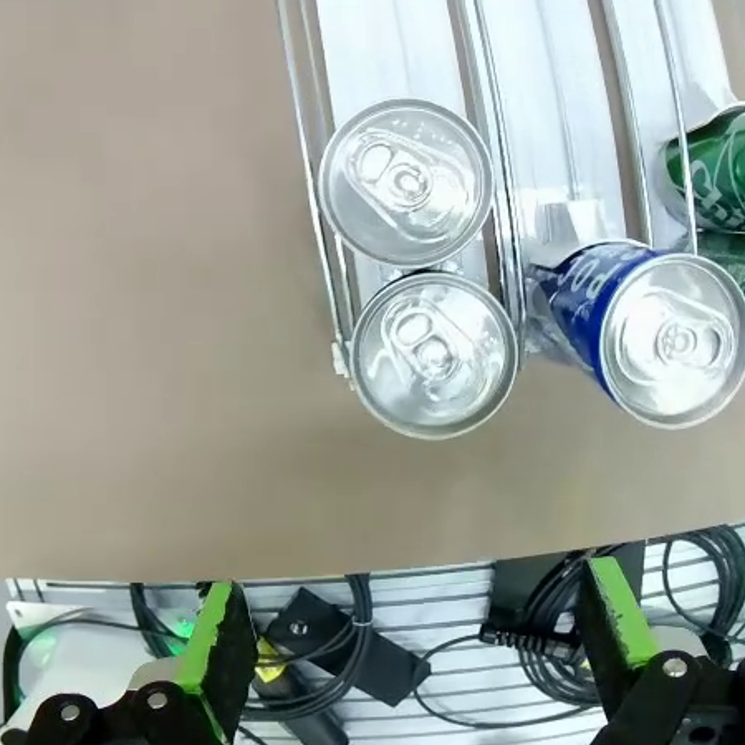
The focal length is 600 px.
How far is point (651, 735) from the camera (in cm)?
7.4
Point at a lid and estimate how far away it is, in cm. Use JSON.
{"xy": [406, 169], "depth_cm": 16.7}
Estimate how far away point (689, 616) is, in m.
0.511
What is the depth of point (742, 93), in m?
0.252
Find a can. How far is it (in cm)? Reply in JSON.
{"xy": [656, 323], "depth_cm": 15.7}
